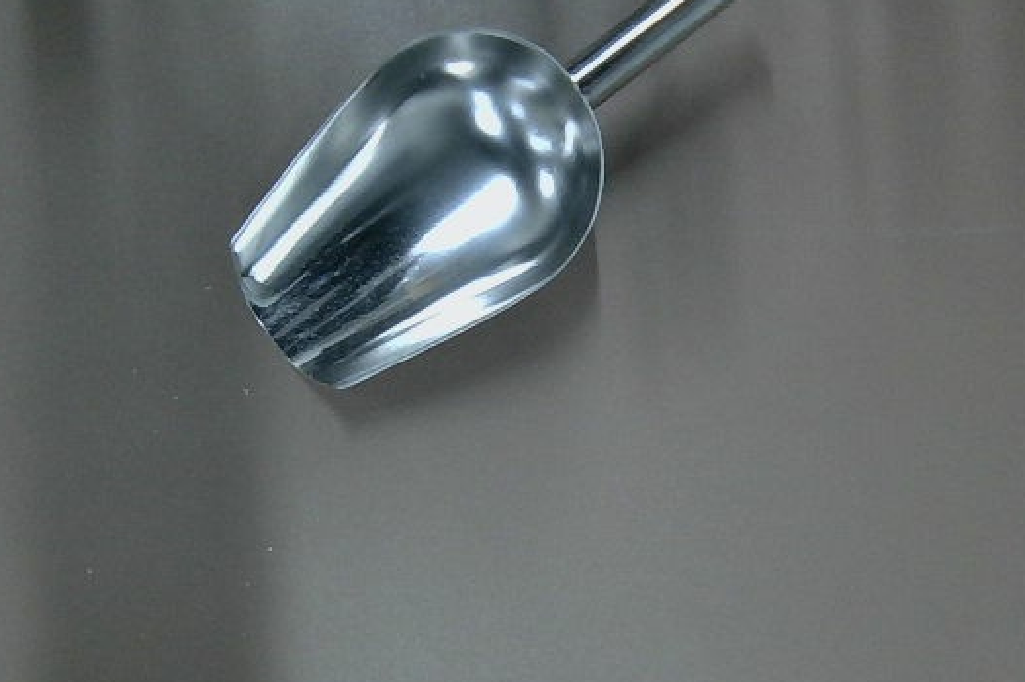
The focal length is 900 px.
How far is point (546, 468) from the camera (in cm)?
36.5
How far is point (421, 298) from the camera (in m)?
0.339
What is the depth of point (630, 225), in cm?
36.5
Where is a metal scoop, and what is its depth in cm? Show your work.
Position in the image: (419, 204)
Endpoints: (410, 45), (594, 217)
Apparent span = √((594 − 410)² + (217 − 45)²) = 252 px
True span ≈ 9.1 cm
Depth = focal length × true span ÷ apparent span = 900 × 9.1 ÷ 252 = 32.5 cm
